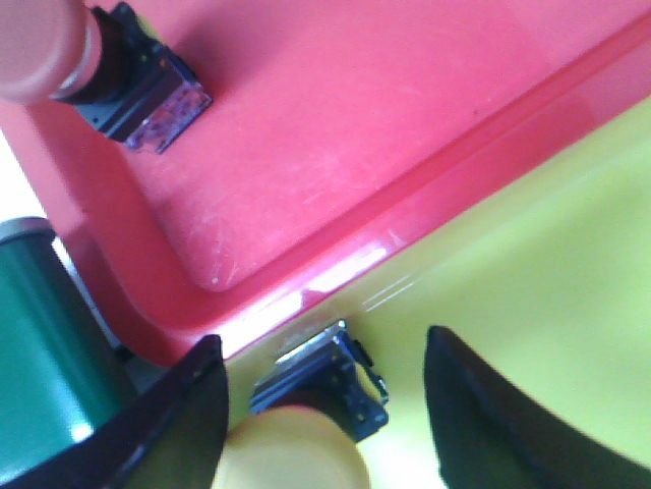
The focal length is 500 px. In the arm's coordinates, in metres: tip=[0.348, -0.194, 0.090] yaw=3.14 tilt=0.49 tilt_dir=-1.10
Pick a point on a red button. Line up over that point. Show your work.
Red button: at (97, 61)
Going straight down, the gripper lands at: (380, 330)
Error right in the picture ≈ -0.068 m
Error up in the picture ≈ 0.084 m
Picture right, in the arm's axes = (cos(yaw), sin(yaw)) = (cos(3.14), sin(3.14)) = (-1.000, 0.002)
Picture up, in the arm's axes = (-sin(yaw), cos(yaw)) = (-0.002, -1.000)
Move = error right × picture right + error up × picture up = -0.068 × (-1.000, 0.002) + 0.084 × (-0.002, -1.000) = (0.068, -0.084) m
Target = tip + move = (0.348, -0.194) + (0.068, -0.084) = (0.416, -0.278) m
Length of the move = √(0.068² + (-0.084)²) = 0.108 m
Lined up before the move (within 0.02 m)? 0.108 ≥ 0.02, so no
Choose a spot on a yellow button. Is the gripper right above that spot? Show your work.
Yellow button: at (306, 439)
Going straight down, the gripper lands at: (380, 330)
Error right in the picture ≈ -0.005 m
Error up in the picture ≈ -0.013 m
Picture right, in the arm's axes = (cos(yaw), sin(yaw)) = (cos(3.14), sin(3.14)) = (-1.000, 0.002)
Picture up, in the arm's axes = (-sin(yaw), cos(yaw)) = (-0.002, -1.000)
Move = error right × picture right + error up × picture up = -0.005 × (-1.000, 0.002) + (-0.013) × (-0.002, -1.000) = (0.005, 0.013) m
Target = tip + move = (0.348, -0.194) + (0.005, 0.013) = (0.353, -0.181) m
Length of the move = √(0.005² + 0.013²) = 0.014 m
Lined up (within 0.02 m)? 0.014 < 0.02, so yes
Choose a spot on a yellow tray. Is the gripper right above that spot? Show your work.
Yellow tray: at (529, 265)
Going straight down, the gripper lands at: (380, 330)
Error right in the picture ≈ 0.053 m
Error up in the picture ≈ 0.023 m
Picture right, in the arm's axes = (cos(yaw), sin(yaw)) = (cos(3.14), sin(3.14)) = (-1.000, 0.002)
Picture up, in the arm's axes = (-sin(yaw), cos(yaw)) = (-0.002, -1.000)
Move = error right × picture right + error up × picture up = 0.053 × (-1.000, 0.002) + 0.023 × (-0.002, -1.000) = (-0.053, -0.023) m
Target = tip + move = (0.348, -0.194) + (-0.053, -0.023) = (0.295, -0.217) m
Length of the move = √((-0.053)² + (-0.023)²) = 0.058 m
Lined up (within 0.02 m)? 0.058 ≥ 0.02, so no
